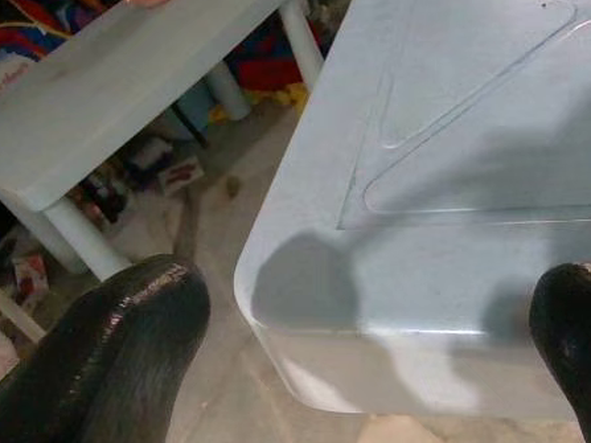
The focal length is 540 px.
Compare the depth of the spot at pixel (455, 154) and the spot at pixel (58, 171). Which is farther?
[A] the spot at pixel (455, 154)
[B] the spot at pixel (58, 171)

[B]

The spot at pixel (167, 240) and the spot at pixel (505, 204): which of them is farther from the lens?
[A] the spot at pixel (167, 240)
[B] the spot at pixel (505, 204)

[A]

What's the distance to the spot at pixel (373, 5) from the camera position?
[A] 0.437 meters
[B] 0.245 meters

[B]

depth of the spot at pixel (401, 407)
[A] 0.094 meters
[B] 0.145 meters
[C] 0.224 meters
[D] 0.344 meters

[B]

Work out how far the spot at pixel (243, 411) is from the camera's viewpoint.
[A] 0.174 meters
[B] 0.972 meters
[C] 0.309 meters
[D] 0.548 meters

[B]

